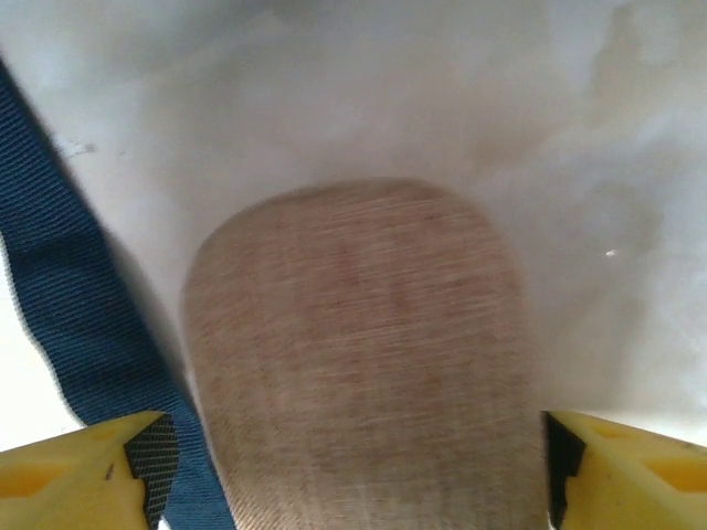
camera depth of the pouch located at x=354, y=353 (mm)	99
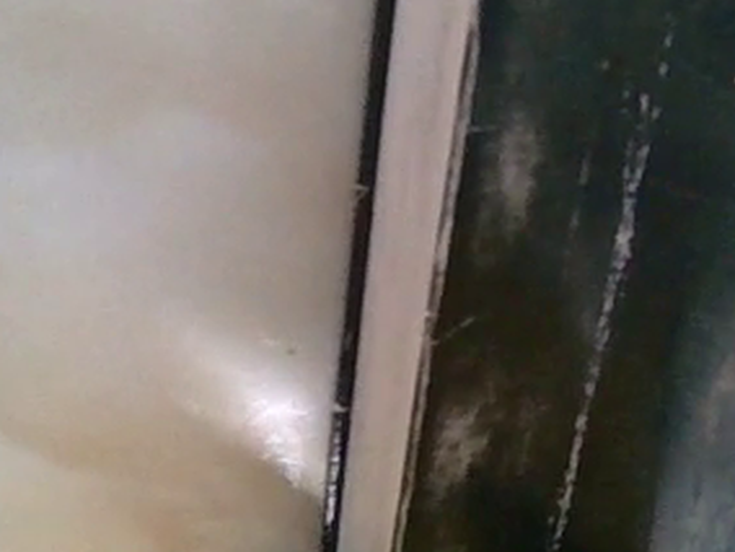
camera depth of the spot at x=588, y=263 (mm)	71
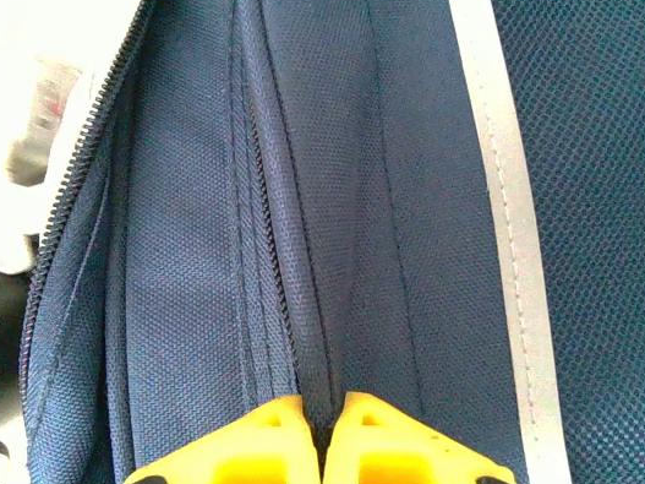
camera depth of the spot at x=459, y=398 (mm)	113
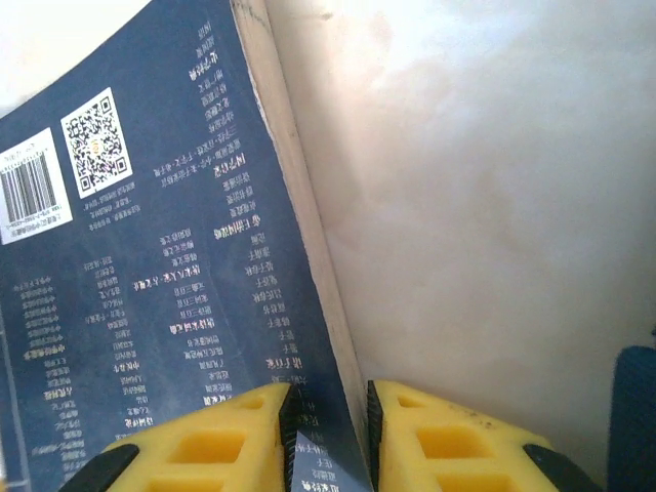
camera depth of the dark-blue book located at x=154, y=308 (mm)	106
